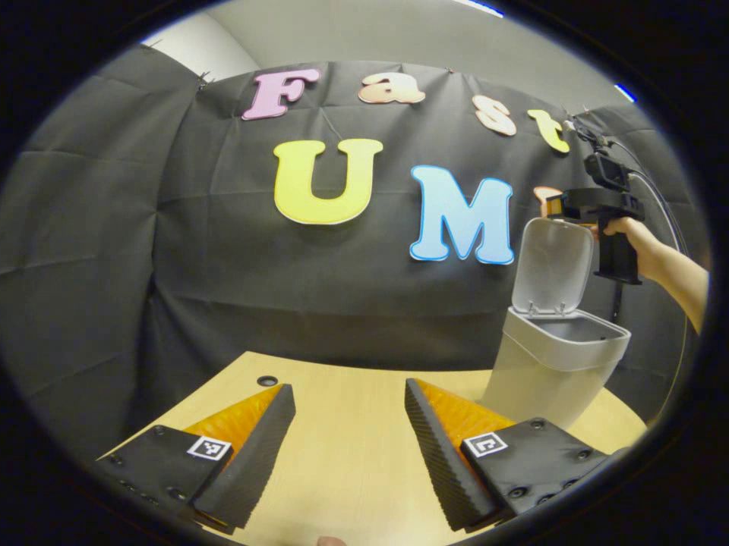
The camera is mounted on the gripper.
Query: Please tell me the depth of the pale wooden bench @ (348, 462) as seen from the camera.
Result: 12.5 inches
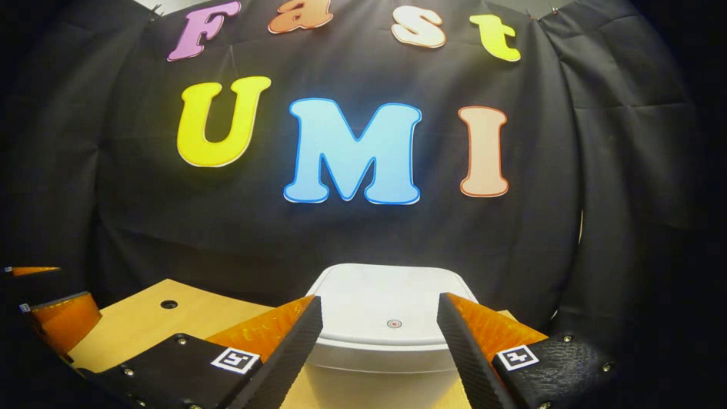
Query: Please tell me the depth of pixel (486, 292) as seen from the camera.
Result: 25.7 inches
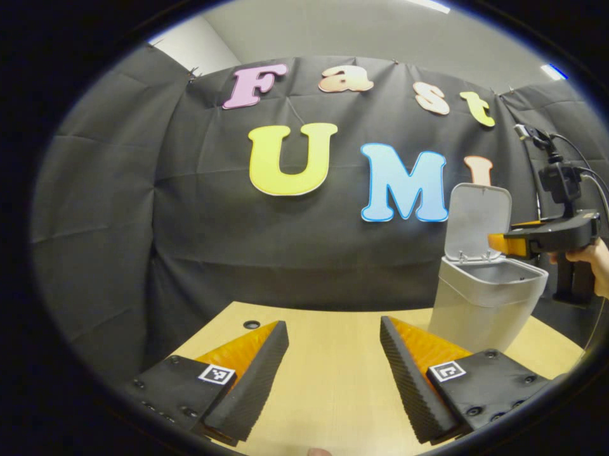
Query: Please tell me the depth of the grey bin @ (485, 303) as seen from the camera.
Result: 8.8 inches
